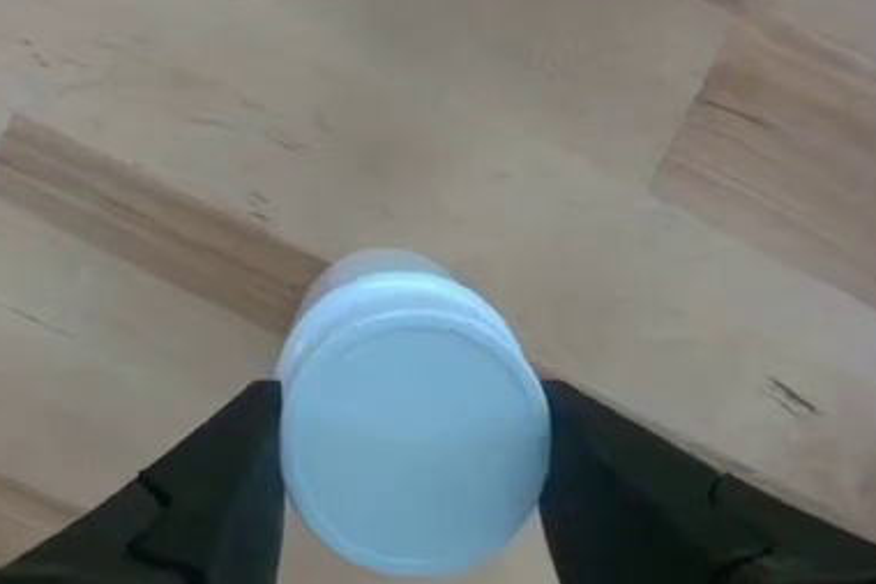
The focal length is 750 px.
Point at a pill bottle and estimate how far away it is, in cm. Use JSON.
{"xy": [413, 437], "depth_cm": 9.4}
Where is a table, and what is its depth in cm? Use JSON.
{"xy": [819, 158], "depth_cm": 16.1}
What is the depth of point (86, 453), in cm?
16.9
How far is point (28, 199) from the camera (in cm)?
16.1
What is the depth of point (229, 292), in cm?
16.4
